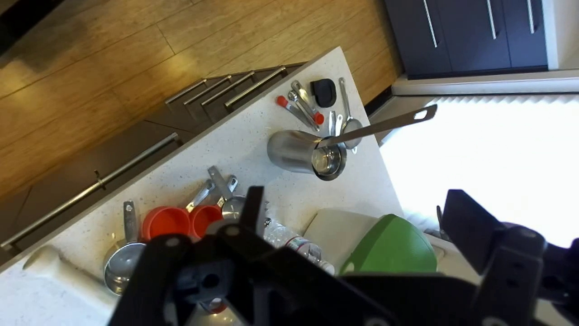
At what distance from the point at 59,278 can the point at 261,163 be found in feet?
1.244

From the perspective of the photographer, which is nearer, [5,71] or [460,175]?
[5,71]

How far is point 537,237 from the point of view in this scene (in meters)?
0.114

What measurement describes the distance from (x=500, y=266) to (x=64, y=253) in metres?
0.599

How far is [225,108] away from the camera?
0.714 metres

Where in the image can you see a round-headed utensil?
(351,126)

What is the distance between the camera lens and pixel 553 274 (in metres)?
0.113

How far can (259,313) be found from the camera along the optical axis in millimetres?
99

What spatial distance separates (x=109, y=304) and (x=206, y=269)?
533 mm

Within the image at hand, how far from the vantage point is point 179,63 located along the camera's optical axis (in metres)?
1.382

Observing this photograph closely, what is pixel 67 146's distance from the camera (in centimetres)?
120.0

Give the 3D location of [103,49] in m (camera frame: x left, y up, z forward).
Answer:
(0.691, 0.420, 1.219)

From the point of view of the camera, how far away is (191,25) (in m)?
1.391

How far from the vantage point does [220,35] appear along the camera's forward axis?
1.469 meters

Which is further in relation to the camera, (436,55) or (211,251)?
(436,55)

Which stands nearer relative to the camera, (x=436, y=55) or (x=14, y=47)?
(x=14, y=47)

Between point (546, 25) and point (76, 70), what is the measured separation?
184.5cm

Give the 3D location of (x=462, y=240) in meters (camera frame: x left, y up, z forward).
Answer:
(-0.073, -0.033, 0.142)
